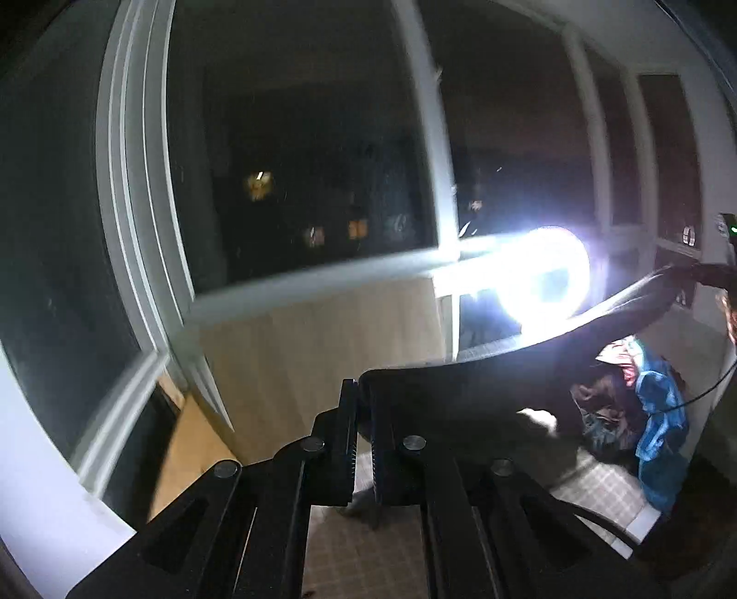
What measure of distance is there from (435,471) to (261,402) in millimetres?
559

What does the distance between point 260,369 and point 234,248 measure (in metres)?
0.257

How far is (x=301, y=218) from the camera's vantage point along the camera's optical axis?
0.580 metres

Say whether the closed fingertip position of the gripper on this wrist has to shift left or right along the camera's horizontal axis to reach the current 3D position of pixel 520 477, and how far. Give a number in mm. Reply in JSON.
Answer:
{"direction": "right", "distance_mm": 42}

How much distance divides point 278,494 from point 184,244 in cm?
58.4

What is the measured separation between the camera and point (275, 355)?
21.85 inches

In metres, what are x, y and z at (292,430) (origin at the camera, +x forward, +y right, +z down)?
(0.581, -0.163, 0.269)

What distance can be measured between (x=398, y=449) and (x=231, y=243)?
569mm

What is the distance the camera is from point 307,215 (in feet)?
1.917

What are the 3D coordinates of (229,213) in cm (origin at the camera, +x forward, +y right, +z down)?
(51.7, -28.1, -20.1)

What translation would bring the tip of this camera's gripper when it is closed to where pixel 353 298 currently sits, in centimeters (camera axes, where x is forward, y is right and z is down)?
(49.3, -2.6, -6.1)

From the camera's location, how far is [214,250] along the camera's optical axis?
51.8 centimetres

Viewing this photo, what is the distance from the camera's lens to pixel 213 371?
0.498 metres

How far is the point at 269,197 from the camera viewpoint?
54.3 centimetres

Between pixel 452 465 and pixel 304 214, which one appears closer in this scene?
pixel 452 465

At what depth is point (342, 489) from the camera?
0.065 metres

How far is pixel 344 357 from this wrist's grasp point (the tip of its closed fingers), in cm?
50.6

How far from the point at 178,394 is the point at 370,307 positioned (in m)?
0.463

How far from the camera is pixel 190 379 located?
48.0 centimetres

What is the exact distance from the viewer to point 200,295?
51.3 cm

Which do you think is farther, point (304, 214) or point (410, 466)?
point (304, 214)

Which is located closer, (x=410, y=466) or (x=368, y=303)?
(x=410, y=466)

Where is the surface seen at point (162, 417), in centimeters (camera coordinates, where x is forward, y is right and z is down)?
(44.0, -41.5, 22.0)

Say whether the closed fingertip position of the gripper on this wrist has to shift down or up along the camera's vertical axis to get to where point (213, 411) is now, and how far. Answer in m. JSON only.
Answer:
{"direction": "down", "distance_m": 0.177}

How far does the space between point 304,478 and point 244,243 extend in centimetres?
56.3
